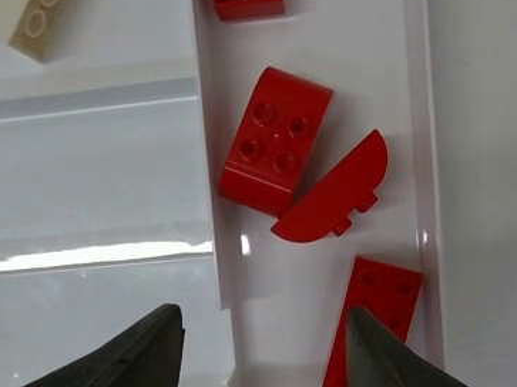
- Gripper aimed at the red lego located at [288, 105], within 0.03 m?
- Yes.
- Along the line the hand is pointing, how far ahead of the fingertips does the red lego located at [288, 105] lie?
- 4.6 in.
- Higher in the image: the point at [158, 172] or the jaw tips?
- The point at [158, 172].
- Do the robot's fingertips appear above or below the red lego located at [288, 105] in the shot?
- Below.
